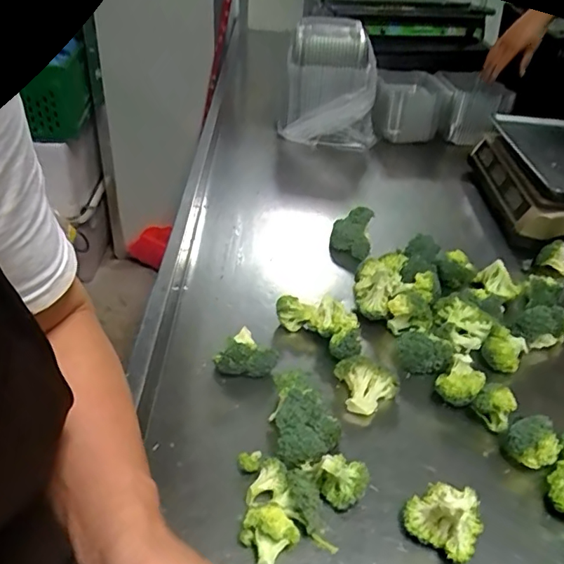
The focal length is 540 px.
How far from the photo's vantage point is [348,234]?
0.802 metres

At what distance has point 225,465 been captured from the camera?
0.522m

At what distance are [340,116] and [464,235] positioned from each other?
0.339m

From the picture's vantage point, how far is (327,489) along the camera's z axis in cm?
48.8

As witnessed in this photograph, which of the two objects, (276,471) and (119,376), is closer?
(119,376)

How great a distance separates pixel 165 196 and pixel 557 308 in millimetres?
1324

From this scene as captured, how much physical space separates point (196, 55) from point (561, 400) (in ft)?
4.252

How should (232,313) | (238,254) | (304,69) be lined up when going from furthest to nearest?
(304,69) → (238,254) → (232,313)

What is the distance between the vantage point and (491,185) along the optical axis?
0.938m

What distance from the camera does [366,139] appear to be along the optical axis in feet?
3.570

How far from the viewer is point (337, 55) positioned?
1007 mm

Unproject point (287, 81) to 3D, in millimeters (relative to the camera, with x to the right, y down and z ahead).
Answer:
(12, -397, 1063)

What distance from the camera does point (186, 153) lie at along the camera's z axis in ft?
5.408

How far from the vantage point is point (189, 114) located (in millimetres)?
1602

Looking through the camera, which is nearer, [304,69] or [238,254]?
[238,254]

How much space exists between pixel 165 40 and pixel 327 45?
0.764m

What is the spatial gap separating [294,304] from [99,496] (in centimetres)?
40.9

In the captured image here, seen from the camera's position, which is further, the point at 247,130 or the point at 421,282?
the point at 247,130

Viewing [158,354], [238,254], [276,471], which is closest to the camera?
[276,471]

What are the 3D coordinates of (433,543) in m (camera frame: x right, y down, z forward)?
(0.128, 0.222, 0.456)

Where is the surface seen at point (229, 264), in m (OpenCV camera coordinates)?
(-0.076, -0.026, 0.771)

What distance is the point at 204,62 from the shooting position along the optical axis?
1491 mm

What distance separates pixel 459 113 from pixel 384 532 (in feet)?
2.654
